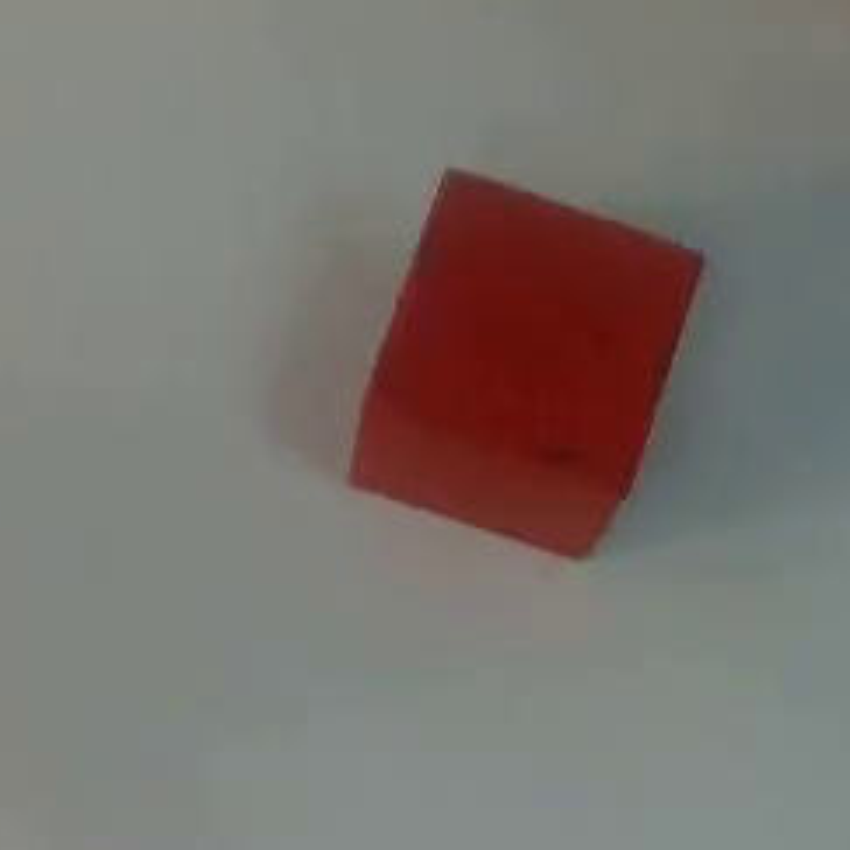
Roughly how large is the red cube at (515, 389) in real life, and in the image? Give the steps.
Actual size ≈ 6.3 cm
Edge pixels: (471, 524), (575, 212)
Size in pixels = √((575 − 471)² + (524 − 212)²) = 329 px
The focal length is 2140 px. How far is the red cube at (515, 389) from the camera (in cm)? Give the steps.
Depth = focal length × actual size ÷ size in pixels = 2140 × 6.3 ÷ 329 = 41.0 cm
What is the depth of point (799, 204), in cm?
44.6
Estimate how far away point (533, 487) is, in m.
0.387
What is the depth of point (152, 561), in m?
0.408
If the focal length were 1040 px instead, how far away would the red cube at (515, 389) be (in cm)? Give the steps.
Depth = focal length × actual size ÷ size in pixels = 1040 × 6.3 ÷ 329 = 19.9 cm
